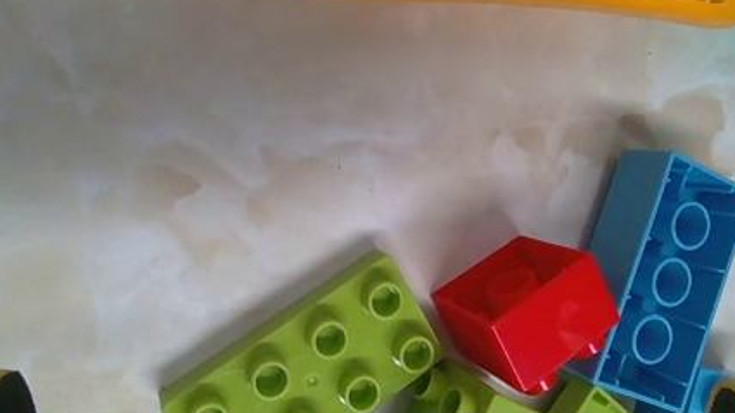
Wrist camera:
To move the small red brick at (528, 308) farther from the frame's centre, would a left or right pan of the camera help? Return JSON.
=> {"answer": "left"}
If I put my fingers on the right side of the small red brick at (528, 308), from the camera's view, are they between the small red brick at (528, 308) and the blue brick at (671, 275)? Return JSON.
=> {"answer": "yes"}
